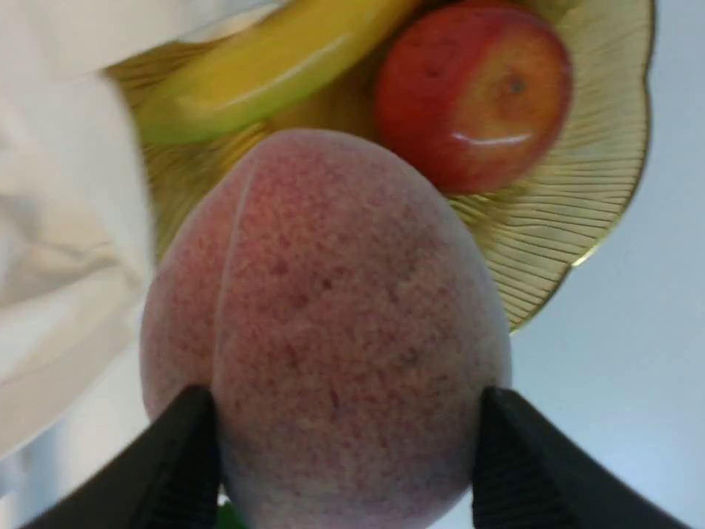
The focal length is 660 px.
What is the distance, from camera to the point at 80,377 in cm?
22.6

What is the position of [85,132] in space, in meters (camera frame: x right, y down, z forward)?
(-0.086, -0.042, 0.212)

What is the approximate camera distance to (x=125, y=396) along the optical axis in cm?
28.2

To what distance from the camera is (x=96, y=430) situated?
27.9cm

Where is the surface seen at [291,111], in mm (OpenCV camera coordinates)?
(-24, -62, 267)

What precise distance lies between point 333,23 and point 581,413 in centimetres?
23.4

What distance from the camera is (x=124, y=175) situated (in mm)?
214

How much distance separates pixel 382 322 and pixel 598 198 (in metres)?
0.20

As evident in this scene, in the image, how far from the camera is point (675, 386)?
0.37 meters

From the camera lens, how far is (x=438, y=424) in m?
0.11

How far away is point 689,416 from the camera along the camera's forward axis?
1.212ft

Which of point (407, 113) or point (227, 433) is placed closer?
point (227, 433)

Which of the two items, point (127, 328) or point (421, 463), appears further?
point (127, 328)

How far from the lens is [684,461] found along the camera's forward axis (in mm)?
369

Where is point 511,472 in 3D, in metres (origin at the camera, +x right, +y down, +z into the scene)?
(0.023, 0.031, 0.098)

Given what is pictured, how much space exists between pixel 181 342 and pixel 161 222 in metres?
0.14

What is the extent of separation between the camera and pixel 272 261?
0.11 meters

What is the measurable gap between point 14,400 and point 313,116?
0.506 ft

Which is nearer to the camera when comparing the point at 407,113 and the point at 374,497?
the point at 374,497

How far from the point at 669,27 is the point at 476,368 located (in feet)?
1.07

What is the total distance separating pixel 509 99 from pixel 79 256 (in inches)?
6.61
